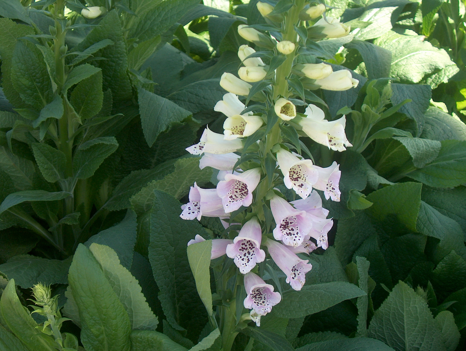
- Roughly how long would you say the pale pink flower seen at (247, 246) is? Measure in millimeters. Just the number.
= 46
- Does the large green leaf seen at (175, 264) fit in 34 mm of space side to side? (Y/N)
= N
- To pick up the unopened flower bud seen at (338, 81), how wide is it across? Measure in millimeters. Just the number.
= 16
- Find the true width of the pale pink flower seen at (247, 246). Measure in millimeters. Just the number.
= 29
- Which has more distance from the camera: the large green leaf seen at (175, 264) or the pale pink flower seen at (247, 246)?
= large green leaf
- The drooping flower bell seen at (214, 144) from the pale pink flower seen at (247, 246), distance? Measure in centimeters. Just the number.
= 8.9
